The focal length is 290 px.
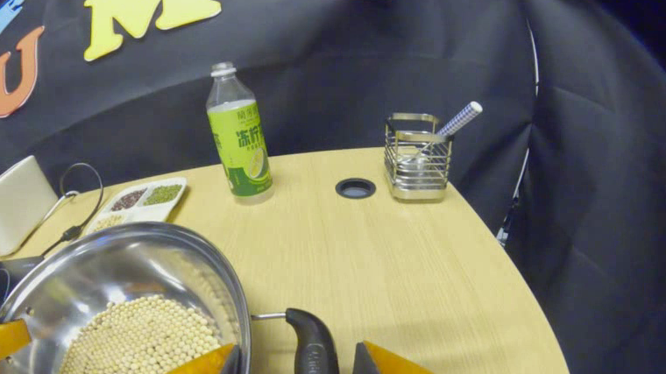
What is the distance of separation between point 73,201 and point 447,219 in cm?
74.3

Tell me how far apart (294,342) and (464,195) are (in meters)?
0.704

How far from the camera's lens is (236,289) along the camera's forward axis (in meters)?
0.147

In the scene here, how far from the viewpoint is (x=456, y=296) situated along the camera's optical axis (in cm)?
22.1

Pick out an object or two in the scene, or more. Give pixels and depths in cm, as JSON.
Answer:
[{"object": "table", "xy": [399, 268], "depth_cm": 25.8}]

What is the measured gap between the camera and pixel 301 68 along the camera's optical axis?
558 millimetres

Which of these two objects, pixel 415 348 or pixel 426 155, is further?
pixel 426 155

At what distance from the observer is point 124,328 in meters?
0.169

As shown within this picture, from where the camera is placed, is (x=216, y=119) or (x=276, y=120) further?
(x=276, y=120)

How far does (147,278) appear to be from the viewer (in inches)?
8.04

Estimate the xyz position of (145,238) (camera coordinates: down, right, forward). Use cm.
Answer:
(4.5, -16.3, 20.3)

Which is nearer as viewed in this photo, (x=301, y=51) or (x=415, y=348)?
(x=415, y=348)

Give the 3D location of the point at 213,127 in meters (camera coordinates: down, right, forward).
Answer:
(-0.091, -0.146, 0.326)

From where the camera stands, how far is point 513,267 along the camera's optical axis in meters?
0.246

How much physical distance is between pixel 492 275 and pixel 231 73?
1.266 feet

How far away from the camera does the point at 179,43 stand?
480 millimetres

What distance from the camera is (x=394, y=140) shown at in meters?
0.333

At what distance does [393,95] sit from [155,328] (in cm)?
64.1
